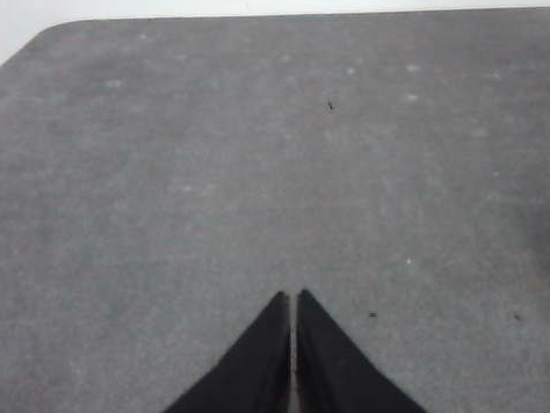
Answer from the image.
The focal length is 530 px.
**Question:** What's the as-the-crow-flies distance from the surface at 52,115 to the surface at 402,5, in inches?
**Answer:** 17.9 in.

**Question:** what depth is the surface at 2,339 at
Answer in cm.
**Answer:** 26.9 cm.

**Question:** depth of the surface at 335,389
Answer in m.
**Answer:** 0.081 m.

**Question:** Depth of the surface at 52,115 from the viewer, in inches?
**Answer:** 18.5 in.

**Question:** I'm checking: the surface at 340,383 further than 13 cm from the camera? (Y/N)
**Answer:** N.

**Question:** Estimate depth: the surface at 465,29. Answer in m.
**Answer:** 0.622 m.

